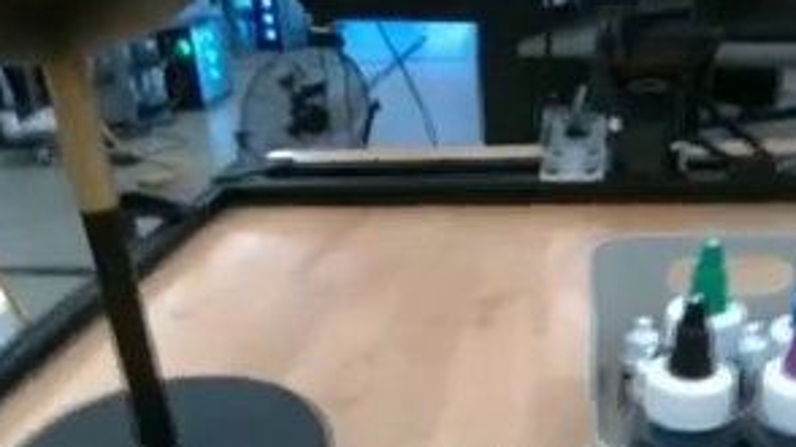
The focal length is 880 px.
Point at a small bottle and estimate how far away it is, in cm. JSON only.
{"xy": [689, 432], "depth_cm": 27.4}
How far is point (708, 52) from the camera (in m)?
0.659
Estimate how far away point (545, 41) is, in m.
1.058
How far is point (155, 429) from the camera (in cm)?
37.6
